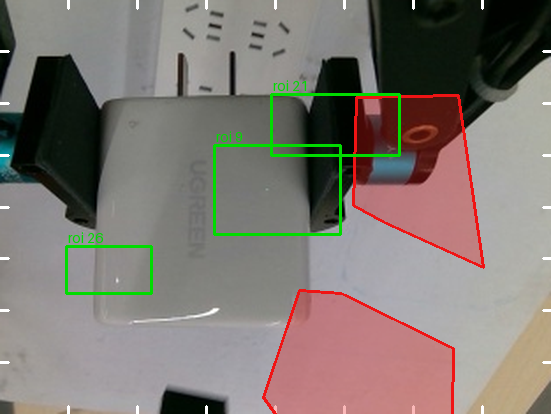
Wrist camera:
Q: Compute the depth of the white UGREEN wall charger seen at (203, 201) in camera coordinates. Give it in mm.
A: 77 mm
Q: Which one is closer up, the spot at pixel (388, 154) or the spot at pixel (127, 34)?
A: the spot at pixel (388, 154)
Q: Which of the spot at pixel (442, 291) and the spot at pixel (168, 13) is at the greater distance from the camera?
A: the spot at pixel (442, 291)
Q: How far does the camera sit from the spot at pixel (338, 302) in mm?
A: 355 mm
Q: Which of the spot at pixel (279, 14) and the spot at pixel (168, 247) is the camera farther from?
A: the spot at pixel (279, 14)
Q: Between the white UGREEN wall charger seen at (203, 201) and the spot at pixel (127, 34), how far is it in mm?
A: 213 mm
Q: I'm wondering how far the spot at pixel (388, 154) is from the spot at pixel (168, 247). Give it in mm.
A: 49 mm
